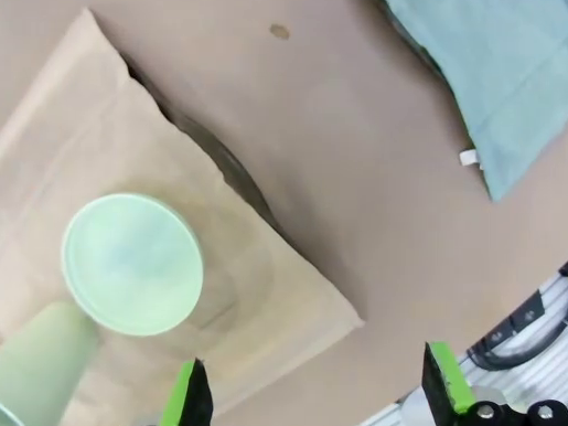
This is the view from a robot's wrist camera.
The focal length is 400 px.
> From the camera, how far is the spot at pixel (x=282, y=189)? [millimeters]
The spot at pixel (x=282, y=189) sits about 328 millimeters away.
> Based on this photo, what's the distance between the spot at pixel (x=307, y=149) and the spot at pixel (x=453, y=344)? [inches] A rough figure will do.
Approximately 10 inches.
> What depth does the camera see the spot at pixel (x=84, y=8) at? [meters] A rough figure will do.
0.28 meters, roughly.
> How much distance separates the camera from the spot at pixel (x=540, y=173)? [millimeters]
Around 331 millimeters.
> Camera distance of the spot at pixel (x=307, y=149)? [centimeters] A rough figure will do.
The spot at pixel (x=307, y=149) sits about 32 centimeters away.
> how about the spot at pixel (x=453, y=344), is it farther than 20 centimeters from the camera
yes
